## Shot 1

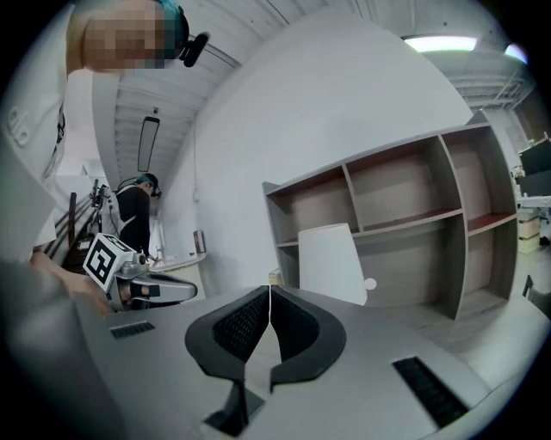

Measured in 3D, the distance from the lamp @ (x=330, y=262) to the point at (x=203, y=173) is 1359 mm.
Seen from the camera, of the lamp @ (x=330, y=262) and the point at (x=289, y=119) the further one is the point at (x=289, y=119).
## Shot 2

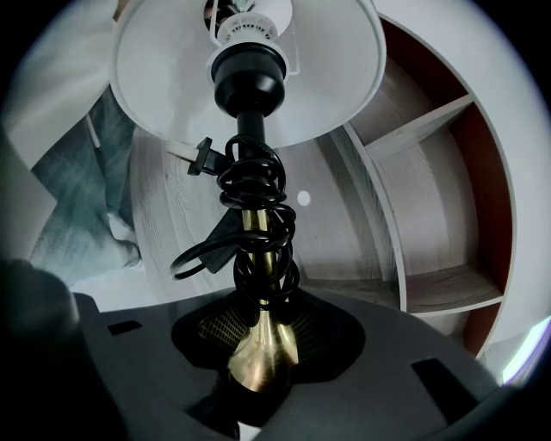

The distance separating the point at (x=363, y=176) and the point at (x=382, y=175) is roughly 47 mm.
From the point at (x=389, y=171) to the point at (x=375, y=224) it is 139 mm.
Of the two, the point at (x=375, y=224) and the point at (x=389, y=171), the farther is the point at (x=375, y=224).
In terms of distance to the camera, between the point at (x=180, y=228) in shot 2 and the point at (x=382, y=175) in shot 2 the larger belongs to the point at (x=180, y=228) in shot 2.
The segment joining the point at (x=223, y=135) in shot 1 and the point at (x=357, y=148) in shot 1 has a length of 1014 mm.
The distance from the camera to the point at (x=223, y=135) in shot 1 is 952 mm.
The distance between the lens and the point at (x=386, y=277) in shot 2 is 283 mm.
